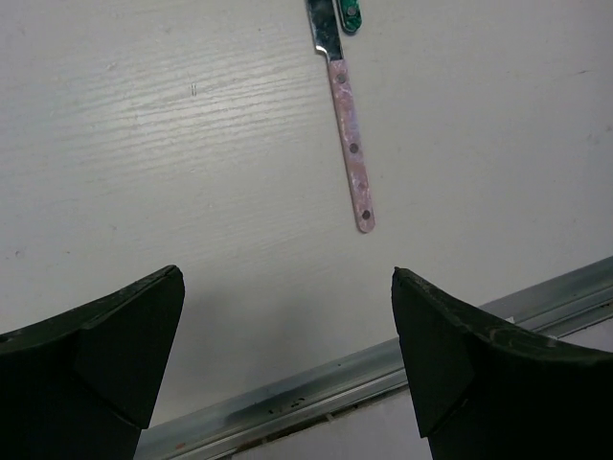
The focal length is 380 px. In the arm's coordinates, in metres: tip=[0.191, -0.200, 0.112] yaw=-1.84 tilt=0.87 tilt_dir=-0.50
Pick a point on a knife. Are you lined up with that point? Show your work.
Knife: at (322, 16)
Where the gripper would land, going straight down: (252, 251)
Offset right in the image ~ 0.044 m
Offset up in the image ~ 0.153 m
Image right, in the arm's axes = (cos(yaw), sin(yaw)) = (cos(-1.84), sin(-1.84)) = (-0.266, -0.964)
Image up, in the arm's axes = (-sin(yaw), cos(yaw)) = (0.964, -0.266)
Move = offset right * image right + offset up * image up = 0.044 * (-0.266, -0.964) + 0.153 * (0.964, -0.266) = (0.136, -0.083) m
Target = tip + move = (0.191, -0.200) + (0.136, -0.083) = (0.327, -0.283) m
Length of the move = sqrt(0.136**2 + (-0.083)**2) = 0.159 m
Lined up (within 0.02 m)? 0.159 >= 0.02, so no
